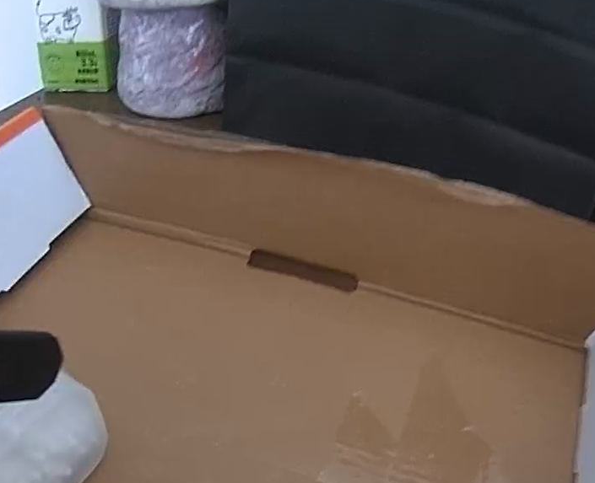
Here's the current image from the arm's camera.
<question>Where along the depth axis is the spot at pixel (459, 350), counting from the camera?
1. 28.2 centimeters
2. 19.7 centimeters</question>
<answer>1.</answer>
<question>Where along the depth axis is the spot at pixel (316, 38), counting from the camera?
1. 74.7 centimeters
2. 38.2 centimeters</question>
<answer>2.</answer>
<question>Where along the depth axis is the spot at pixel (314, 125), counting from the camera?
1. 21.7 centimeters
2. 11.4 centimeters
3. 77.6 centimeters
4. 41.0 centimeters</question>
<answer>4.</answer>
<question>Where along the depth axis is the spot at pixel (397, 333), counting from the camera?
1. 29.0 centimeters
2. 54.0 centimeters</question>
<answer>1.</answer>
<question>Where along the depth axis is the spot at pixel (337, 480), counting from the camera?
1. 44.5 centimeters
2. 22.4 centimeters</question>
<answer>2.</answer>
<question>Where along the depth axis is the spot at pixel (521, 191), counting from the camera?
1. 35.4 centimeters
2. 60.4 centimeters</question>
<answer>1.</answer>
